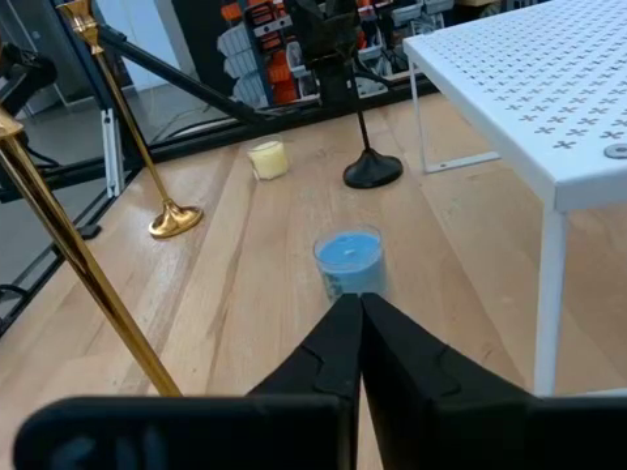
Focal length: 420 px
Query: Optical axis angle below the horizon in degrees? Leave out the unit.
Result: 31
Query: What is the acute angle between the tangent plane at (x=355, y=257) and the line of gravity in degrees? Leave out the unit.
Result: 88
